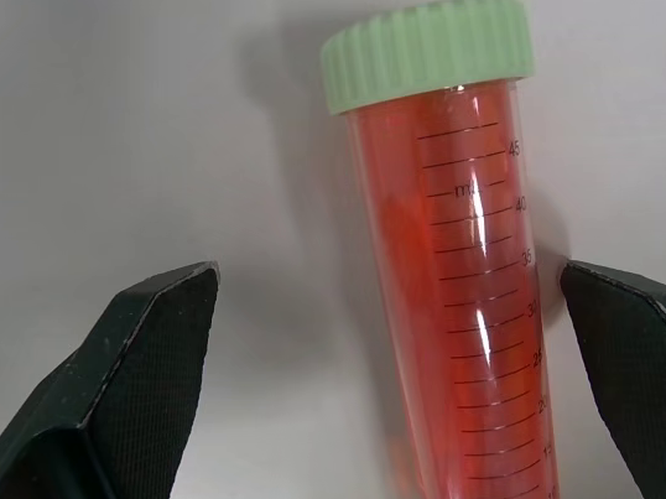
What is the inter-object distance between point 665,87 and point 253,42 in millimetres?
80

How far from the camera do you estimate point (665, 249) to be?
9.7cm

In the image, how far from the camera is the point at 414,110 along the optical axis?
77 millimetres

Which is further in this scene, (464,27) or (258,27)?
(258,27)

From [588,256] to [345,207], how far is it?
0.05m

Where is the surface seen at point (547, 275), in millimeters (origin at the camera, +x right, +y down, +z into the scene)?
(45, 5, 101)

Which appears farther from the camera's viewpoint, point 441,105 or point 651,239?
point 651,239

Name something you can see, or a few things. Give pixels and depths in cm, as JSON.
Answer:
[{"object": "red test tube", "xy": [469, 310], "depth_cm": 8.4}]

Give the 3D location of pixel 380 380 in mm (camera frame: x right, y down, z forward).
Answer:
(11, 29, 110)

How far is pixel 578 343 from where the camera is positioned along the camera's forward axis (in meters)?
0.09

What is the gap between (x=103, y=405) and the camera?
59 mm

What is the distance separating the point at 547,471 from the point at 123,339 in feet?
0.27

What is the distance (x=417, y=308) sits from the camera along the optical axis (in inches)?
3.47

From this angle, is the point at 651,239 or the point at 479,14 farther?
the point at 651,239

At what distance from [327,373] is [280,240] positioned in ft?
0.10

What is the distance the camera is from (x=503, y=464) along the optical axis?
9.1 centimetres

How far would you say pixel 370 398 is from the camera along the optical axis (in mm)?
111

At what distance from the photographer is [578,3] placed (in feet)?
0.29
